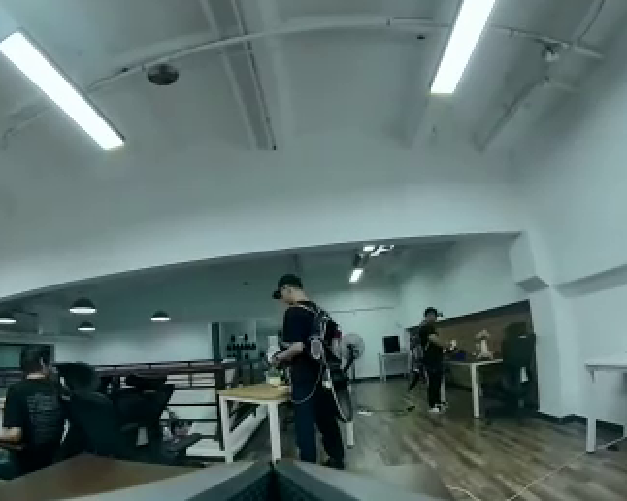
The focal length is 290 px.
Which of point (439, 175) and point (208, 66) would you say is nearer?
point (208, 66)

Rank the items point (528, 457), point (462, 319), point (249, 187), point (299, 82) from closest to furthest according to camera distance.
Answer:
point (528, 457) → point (299, 82) → point (249, 187) → point (462, 319)

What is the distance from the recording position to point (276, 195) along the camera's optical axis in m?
3.121

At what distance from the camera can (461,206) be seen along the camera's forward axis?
10.047 feet

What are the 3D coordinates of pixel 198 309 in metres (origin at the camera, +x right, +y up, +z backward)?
(-1.875, -0.932, -4.464)

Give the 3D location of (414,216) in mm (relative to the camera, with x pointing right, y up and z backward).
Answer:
(1038, 366, -3038)

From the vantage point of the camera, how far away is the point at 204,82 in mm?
2436

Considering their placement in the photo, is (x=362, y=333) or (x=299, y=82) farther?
(x=362, y=333)

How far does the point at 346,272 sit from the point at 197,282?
8.219 ft

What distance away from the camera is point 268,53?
2176 millimetres

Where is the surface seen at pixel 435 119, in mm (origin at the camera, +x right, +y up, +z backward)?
(1212, 1320, -2835)

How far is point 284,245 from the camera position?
296.4 cm

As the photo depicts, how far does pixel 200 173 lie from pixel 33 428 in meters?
2.893

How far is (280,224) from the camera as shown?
119.24 inches

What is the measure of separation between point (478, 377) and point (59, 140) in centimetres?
576.1

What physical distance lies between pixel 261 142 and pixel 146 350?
3.783 m

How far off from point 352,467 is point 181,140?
3746 mm

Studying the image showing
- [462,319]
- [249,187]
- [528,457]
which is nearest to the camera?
[528,457]

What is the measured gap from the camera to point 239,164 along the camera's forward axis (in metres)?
3.229

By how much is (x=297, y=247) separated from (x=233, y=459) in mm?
2214

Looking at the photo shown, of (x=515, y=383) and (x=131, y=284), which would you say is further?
(x=131, y=284)

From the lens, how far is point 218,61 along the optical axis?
7.403ft

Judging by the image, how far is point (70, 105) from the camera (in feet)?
5.083
